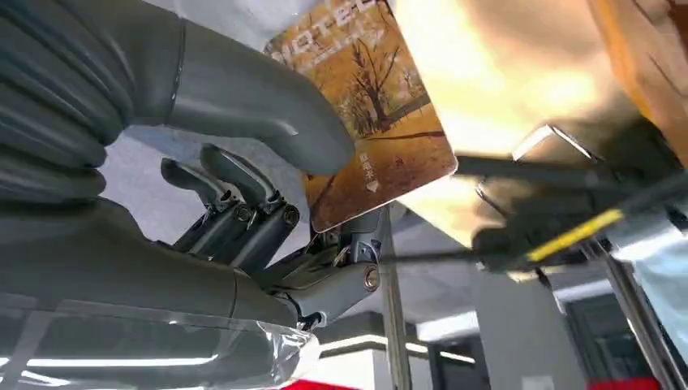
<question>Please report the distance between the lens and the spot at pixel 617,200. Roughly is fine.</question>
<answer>I'd say 0.23 m.</answer>
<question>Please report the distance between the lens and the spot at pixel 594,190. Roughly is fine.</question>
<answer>I'd say 0.24 m.</answer>
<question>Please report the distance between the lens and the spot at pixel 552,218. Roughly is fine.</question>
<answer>I'd say 0.27 m.</answer>
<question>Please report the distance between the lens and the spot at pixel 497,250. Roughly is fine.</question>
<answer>I'd say 0.30 m.</answer>
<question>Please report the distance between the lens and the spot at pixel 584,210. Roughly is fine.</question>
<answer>I'd say 0.25 m.</answer>
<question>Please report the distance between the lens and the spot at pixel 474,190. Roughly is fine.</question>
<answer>I'd say 0.33 m.</answer>
